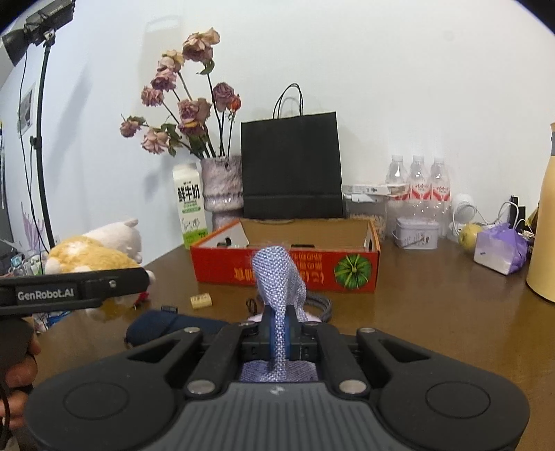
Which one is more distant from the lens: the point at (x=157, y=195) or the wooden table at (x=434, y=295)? That would be the point at (x=157, y=195).
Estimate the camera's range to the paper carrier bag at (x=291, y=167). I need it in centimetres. It's roughly 59.8 cm from the lens.
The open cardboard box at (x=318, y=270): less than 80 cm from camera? Yep.
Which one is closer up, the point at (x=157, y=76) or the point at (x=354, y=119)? That would be the point at (x=157, y=76).
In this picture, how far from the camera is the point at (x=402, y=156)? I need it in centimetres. I'd estimate 58.3 cm.
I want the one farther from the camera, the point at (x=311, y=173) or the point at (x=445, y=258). The point at (x=311, y=173) sits farther back.
